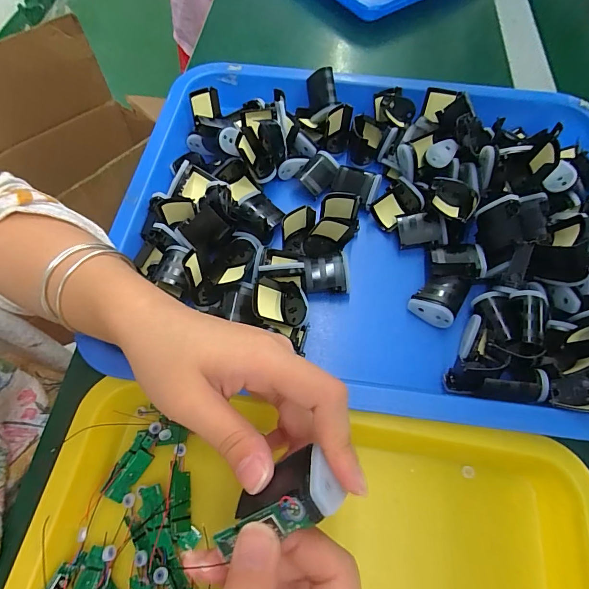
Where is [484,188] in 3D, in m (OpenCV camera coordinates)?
(0.168, -0.094, 0.330)

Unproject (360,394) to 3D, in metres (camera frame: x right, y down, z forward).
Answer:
(0.043, 0.065, 0.243)

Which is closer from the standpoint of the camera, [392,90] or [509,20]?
[392,90]

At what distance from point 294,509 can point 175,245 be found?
9.23 inches

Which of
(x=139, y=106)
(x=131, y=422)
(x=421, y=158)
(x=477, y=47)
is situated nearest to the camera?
(x=131, y=422)

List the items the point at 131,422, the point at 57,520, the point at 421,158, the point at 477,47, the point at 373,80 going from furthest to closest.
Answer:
the point at 477,47 → the point at 373,80 → the point at 421,158 → the point at 131,422 → the point at 57,520

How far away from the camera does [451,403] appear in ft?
0.79

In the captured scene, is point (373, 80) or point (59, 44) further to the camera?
point (59, 44)

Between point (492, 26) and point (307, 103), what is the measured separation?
1.071 feet

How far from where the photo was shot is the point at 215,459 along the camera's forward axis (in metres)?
0.26

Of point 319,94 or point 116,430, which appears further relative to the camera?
point 319,94

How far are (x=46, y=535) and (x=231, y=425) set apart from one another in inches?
5.85

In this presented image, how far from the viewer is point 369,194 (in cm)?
34.6

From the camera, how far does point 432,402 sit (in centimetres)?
24.2

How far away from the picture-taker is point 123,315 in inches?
7.43

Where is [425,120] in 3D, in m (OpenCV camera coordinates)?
(0.125, -0.166, 0.355)

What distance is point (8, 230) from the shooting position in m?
0.24

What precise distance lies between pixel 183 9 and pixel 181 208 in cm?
115.9

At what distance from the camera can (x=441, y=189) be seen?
329mm

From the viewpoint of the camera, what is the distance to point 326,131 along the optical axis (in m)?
0.39

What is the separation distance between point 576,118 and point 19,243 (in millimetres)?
496

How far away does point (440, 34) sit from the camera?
0.52 metres
